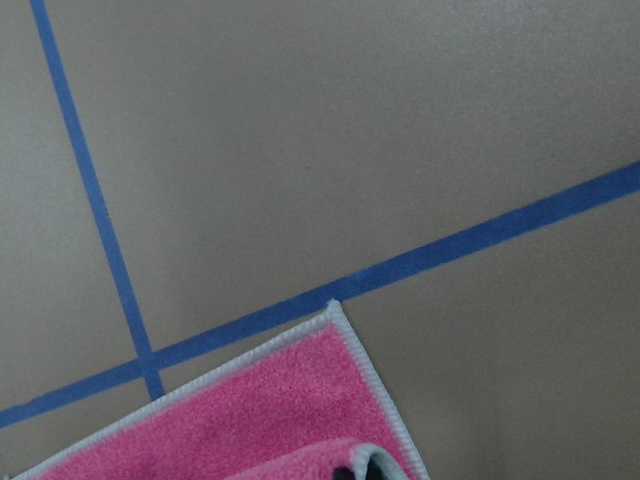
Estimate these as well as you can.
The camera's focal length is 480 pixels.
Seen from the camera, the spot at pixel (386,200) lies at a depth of 0.208 meters.
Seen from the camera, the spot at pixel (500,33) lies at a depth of 0.193 meters.
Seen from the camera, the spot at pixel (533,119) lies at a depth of 0.188 meters.
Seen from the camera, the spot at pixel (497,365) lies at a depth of 0.191 meters.
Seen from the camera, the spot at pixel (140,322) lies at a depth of 0.255 meters.
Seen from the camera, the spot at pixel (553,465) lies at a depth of 0.183 meters.
